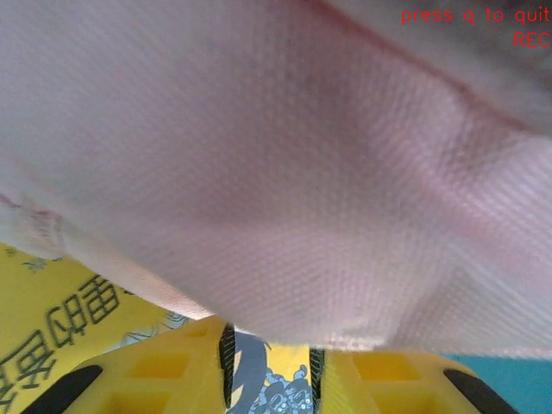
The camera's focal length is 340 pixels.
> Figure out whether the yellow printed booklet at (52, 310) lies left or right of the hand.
left
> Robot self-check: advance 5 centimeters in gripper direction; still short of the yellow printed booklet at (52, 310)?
no
